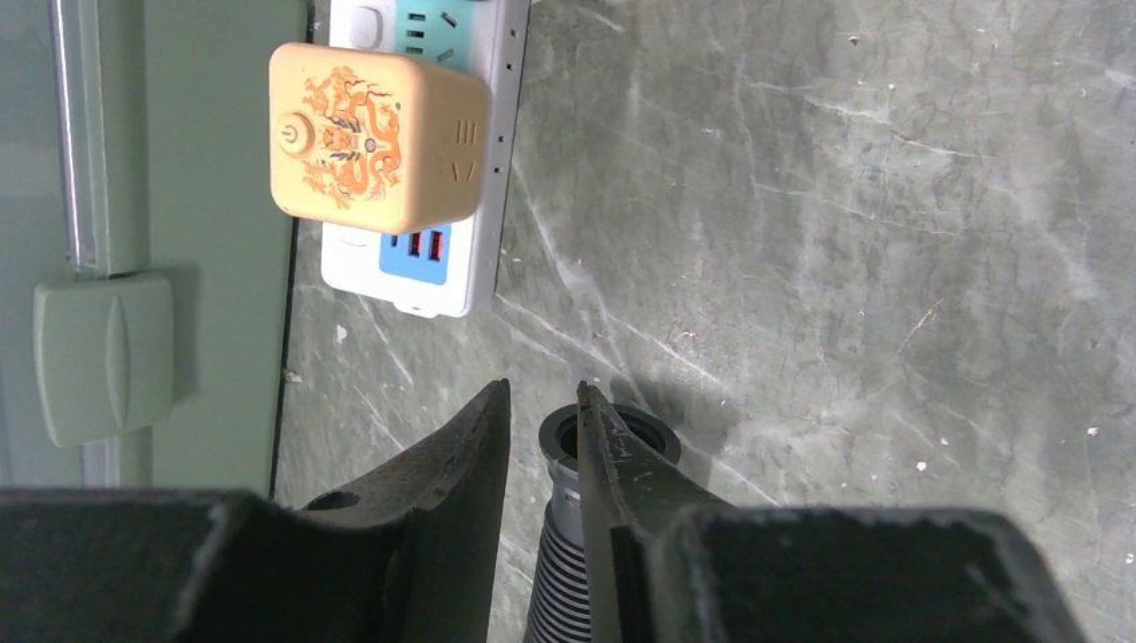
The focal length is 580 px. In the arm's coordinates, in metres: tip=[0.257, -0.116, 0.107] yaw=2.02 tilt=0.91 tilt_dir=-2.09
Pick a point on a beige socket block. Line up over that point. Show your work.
Beige socket block: at (381, 117)
Where the gripper would land: (698, 335)
Error right in the picture ≈ -0.068 m
Error up in the picture ≈ 0.075 m
Picture right, in the arm's axes = (cos(yaw), sin(yaw)) = (cos(2.02), sin(2.02)) = (-0.434, 0.901)
Picture up, in the arm's axes = (-sin(yaw), cos(yaw)) = (-0.901, -0.434)
Move = error right * picture right + error up * picture up = -0.068 * (-0.434, 0.901) + 0.075 * (-0.901, -0.434) = (-0.038, -0.094) m
Goal = tip + move = (0.257, -0.116) + (-0.038, -0.094) = (0.219, -0.210) m
Distance to move = sqrt((-0.038)^2 + (-0.094)^2) = 0.101 m
Lined up already (within 0.02 m)? 0.101 >= 0.02, so no
